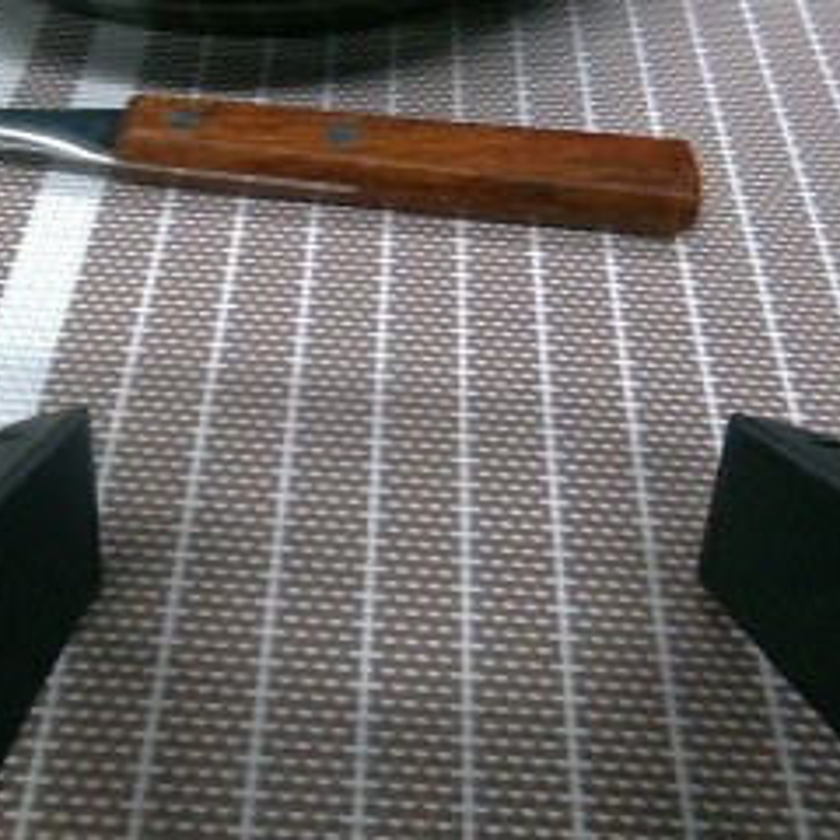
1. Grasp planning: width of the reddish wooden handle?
1.5 centimetres
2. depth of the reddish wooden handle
12.4 centimetres
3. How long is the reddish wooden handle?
9.7 centimetres
